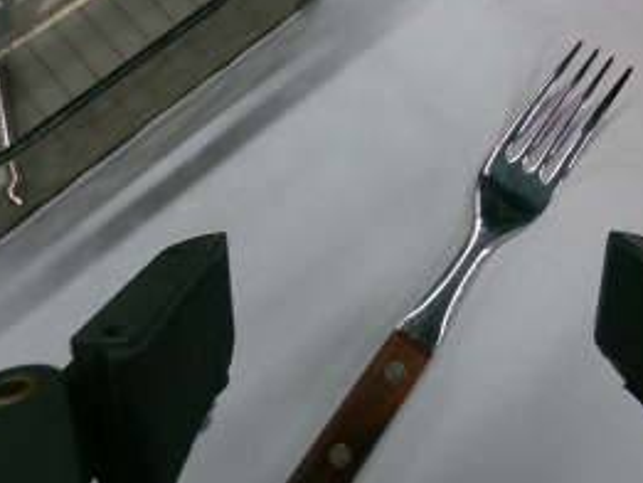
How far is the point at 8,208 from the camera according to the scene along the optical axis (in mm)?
161

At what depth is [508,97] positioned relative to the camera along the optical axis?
6.77 inches

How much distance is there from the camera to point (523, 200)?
16.4 cm

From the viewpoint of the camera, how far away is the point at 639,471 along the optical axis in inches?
5.79

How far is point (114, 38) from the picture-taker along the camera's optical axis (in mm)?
184

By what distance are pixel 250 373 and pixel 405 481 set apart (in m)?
0.05

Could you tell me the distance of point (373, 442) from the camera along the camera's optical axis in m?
0.15

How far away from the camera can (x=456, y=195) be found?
0.547ft

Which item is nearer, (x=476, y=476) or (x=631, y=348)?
(x=631, y=348)

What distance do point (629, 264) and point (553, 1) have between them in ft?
0.43

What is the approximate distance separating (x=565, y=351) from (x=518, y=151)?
0.211 ft

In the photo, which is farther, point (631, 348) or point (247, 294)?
point (247, 294)

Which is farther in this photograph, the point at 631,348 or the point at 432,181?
the point at 432,181

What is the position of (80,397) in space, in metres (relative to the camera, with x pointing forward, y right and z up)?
(0.069, -0.029, -0.019)

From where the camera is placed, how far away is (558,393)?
6.02 inches

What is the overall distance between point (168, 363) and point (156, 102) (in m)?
0.11

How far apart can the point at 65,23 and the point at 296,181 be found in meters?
0.10

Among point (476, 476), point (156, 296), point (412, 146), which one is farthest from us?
point (412, 146)

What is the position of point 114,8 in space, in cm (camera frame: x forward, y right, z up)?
(18.6, -7.0, 7.9)

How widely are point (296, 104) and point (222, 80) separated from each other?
2.6cm

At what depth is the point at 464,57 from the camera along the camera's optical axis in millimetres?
176

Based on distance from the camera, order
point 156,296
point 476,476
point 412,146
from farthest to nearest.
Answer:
point 412,146 → point 476,476 → point 156,296

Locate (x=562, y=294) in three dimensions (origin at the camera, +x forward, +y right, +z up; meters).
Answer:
(0.158, 0.074, -0.016)
